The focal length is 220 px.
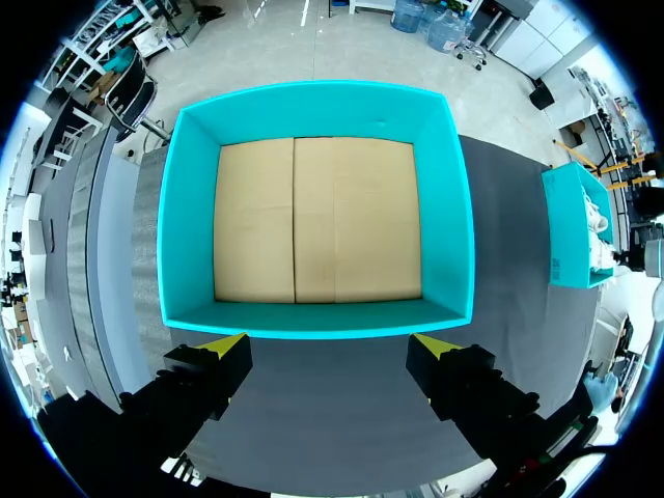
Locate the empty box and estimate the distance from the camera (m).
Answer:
[316,316], 0.268 m

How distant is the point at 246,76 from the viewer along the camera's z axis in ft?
3.40

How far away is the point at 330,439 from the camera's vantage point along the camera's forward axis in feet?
1.13

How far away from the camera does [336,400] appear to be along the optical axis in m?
0.34

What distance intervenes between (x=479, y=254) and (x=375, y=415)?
1.235 ft

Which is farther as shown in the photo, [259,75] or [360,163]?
[259,75]

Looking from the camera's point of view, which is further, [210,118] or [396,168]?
[396,168]

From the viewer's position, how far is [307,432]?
0.34 m

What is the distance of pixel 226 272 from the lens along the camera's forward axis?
1.115 feet

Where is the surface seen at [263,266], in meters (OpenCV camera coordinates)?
(-0.108, 0.019, 0.340)

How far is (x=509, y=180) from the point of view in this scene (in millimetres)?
350

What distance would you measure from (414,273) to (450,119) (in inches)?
9.65

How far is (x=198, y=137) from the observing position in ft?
0.86

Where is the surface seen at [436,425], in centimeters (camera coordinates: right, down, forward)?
(24.6, 39.7, 34.6)

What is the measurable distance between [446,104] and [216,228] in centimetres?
40.6

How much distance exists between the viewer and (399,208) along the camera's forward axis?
0.35m

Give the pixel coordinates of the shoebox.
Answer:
(571,233)

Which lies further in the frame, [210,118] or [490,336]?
[490,336]

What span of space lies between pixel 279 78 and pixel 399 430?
5.661ft
